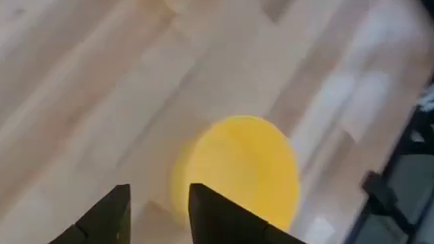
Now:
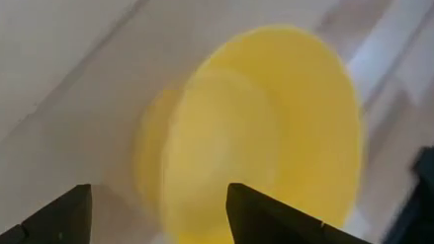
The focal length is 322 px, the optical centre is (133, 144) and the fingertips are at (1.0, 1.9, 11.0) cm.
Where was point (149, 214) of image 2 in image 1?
[181, 220]
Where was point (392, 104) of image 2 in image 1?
[340, 143]
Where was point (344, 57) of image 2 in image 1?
[291, 125]
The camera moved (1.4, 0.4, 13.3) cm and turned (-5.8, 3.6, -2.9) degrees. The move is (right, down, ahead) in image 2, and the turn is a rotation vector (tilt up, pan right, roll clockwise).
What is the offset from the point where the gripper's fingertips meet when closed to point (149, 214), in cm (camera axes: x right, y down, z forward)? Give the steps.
Same point in image 1: (181, 220)
Lens distortion: small
With the camera's turn undone = (181, 220) rotated by (5.8, -3.6, 2.9) degrees = (157, 188)
Shift in y = 188 - 214 = -26 px
Pixels from centre = 188 - 144 = 44 px
Depth = (focal length * move down - pixels from centre * move ahead) / shift = (322 * 0.4 - 44 * 13.3) / (-26) = (128.8 - 585.2) / (-26) = -456.4 / (-26) = 17.6 cm
Right of the camera = (x - centre x) * depth / focal length = (149 - 133) * 17.6 / 322 = 0.9 cm
Down from the camera = (y - centre y) * depth / focal length = (214 - 144) * 17.6 / 322 = 3.8 cm
From the fingertips = (right, down, depth) - fingertips = (0.9, 3.8, 17.6) - (1.0, 1.9, 11.0) = (-0.1, 1.9, 6.6) cm
Is that point where the fingertips would close? no
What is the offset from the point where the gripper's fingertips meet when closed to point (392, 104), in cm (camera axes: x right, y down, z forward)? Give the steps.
Same point in image 1: (340, 143)
Lens distortion: small
With the camera's turn undone = (340, 143) rotated by (5.8, -3.6, 2.9) degrees = (314, 121)
Shift in x = 314 - 392 = -78 px
Pixels from centre = 314 - 133 = 181 px
Depth = (focal length * move right - pixels from centre * move ahead) / shift = (322 * 1.4 - 181 * 13.3) / (-78) = (450.8 - 2407.3) / (-78) = -1956.5 / (-78) = 25.1 cm
Right of the camera: about 20.6 cm
Down from the camera: about -3.2 cm
From the fingertips = (right, down, depth) - fingertips = (20.6, -3.2, 25.1) - (1.0, 1.9, 11.0) = (19.6, -5.1, 14.1) cm
Is that point where the fingertips would close? no
